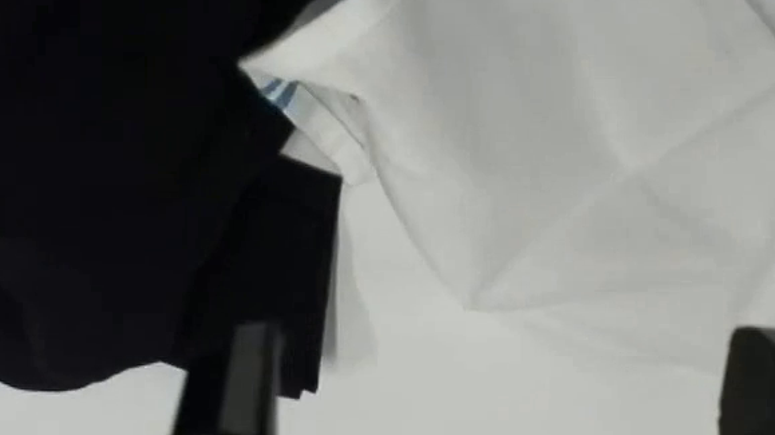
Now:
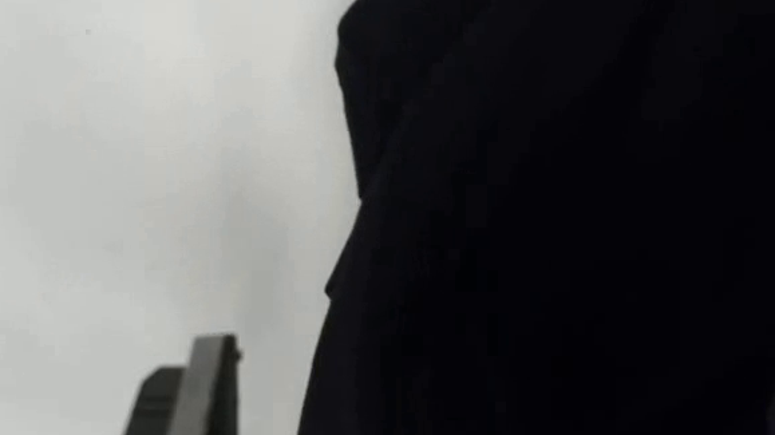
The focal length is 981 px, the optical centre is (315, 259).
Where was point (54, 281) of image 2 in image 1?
out of view
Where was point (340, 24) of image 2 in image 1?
out of view
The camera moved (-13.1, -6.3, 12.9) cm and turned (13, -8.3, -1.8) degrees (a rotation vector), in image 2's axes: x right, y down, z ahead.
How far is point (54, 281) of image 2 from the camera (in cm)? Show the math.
Same point in image 1: out of view, so can't triangulate
Depth by eye ≈ 31.7 cm
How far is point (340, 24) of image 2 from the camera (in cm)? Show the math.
Same point in image 1: out of view, so can't triangulate
Depth by eye ≈ 27.5 cm
